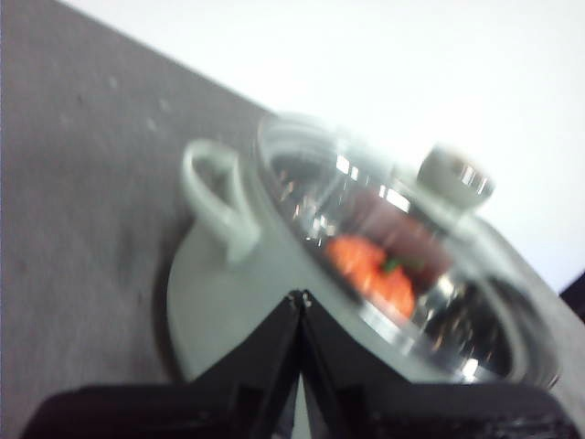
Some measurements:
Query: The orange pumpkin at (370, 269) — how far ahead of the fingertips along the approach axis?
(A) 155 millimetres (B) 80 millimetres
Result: (A) 155 millimetres
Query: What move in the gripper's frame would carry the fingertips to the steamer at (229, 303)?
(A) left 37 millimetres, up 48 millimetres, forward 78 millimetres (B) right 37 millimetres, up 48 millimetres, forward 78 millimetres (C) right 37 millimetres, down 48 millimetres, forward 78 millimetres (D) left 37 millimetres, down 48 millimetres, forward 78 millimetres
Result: (D) left 37 millimetres, down 48 millimetres, forward 78 millimetres
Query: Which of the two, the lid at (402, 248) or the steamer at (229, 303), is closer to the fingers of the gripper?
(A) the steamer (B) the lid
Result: (A) the steamer
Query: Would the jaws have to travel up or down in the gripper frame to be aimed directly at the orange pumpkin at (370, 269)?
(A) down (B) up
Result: (A) down
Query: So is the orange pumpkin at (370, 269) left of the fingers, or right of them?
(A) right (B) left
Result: (A) right
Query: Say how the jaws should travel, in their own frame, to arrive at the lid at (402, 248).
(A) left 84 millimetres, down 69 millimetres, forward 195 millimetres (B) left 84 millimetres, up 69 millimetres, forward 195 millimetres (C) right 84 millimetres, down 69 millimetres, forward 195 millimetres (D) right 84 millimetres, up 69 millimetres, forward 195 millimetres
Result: (C) right 84 millimetres, down 69 millimetres, forward 195 millimetres
